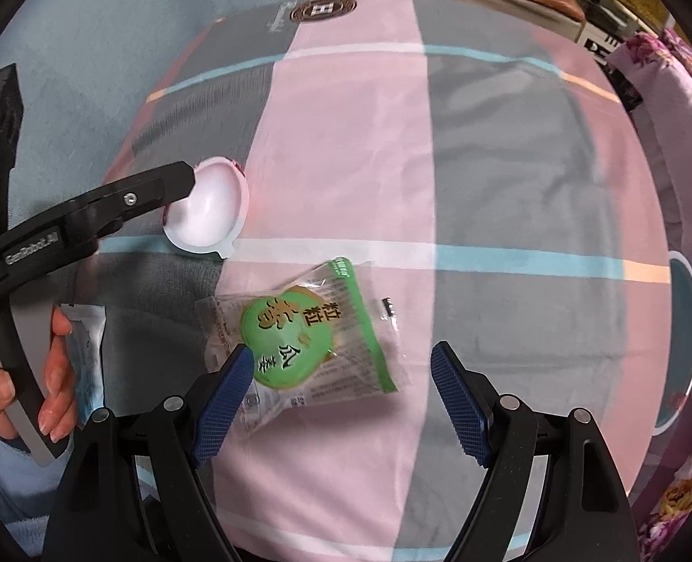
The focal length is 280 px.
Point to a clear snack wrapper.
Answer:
(302, 337)

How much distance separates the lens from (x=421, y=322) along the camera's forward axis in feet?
0.486

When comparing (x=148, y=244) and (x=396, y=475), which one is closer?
(x=396, y=475)

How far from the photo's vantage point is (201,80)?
0.706 ft

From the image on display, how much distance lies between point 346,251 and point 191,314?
0.366ft

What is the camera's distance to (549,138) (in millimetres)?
154

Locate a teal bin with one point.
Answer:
(685, 346)

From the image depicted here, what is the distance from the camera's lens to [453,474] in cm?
12.9

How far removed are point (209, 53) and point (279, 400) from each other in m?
0.381

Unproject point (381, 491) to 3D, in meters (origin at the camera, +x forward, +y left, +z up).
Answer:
(0.133, -0.022, -0.127)

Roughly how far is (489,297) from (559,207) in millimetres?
87

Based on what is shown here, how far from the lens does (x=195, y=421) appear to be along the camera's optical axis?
66 millimetres

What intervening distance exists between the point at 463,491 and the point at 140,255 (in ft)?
0.948

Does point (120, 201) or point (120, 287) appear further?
point (120, 287)

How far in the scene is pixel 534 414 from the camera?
0.206 feet

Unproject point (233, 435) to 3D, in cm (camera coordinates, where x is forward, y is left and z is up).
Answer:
(15.0, 7.2, -10.0)

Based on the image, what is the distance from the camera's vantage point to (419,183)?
16.2 centimetres

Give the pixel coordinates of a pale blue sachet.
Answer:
[91,346]

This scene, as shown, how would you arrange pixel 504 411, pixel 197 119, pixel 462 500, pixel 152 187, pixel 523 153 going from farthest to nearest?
pixel 197 119, pixel 523 153, pixel 462 500, pixel 152 187, pixel 504 411

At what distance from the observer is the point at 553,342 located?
0.133 metres
